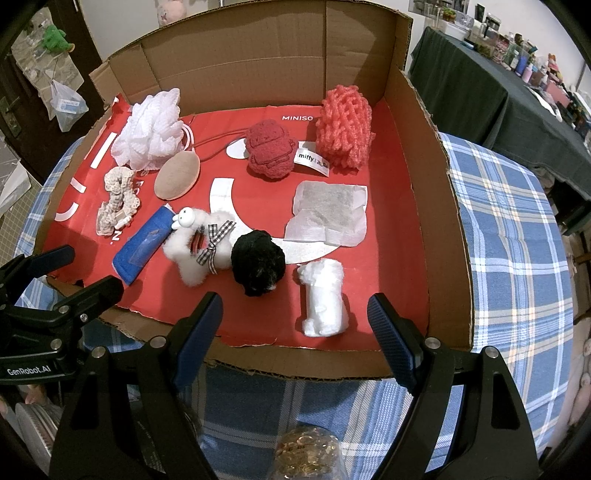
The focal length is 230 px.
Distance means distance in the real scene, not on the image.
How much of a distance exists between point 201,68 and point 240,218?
192 millimetres

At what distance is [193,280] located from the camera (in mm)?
151

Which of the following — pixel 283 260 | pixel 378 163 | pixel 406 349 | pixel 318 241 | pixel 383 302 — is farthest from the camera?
pixel 378 163

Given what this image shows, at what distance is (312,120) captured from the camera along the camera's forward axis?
23.2cm

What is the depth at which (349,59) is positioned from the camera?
177 mm

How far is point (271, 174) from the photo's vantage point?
183 mm

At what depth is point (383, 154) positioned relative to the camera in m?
0.190

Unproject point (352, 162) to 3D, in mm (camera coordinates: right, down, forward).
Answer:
(49, -60, 177)

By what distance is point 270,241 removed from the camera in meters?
0.145

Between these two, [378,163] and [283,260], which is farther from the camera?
[378,163]

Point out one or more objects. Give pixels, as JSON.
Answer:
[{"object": "blue plaid tablecloth", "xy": [510, 229]}, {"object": "dark-draped side table", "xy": [477, 85]}]

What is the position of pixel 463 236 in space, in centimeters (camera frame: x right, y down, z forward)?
(8.1, 0.1, 8.7)

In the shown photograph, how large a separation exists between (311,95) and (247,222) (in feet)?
0.554

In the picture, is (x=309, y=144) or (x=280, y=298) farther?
(x=309, y=144)

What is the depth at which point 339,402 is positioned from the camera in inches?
4.67

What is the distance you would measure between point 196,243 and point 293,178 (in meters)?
0.099

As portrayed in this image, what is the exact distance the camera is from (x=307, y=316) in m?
0.133

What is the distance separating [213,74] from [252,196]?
0.166 metres
